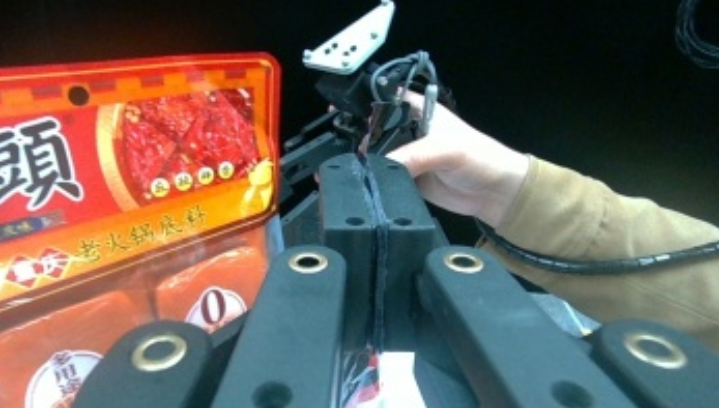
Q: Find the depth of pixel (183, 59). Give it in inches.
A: ~7.9 in
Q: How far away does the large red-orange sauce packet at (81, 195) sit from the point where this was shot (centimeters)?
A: ~17.6 cm
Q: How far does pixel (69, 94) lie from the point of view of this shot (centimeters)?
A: ~16.9 cm
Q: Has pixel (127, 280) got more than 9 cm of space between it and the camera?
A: yes
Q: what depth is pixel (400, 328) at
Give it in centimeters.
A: ~9.1 cm
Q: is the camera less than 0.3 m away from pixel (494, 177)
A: no
